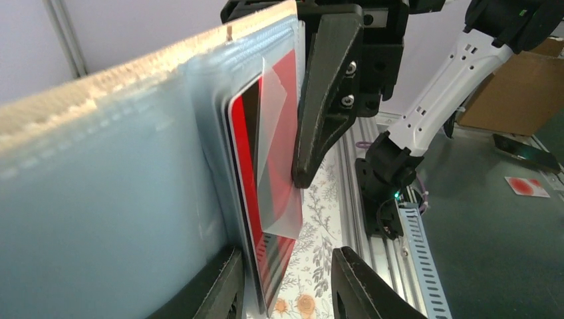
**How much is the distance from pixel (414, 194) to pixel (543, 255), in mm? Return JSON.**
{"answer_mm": 261}

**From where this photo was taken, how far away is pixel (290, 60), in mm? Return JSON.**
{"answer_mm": 102}

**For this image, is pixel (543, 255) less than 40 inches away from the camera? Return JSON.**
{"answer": true}

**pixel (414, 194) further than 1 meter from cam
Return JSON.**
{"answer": false}

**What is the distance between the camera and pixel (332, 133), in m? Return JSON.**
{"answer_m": 0.154}

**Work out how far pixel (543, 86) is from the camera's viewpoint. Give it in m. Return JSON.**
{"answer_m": 0.725}

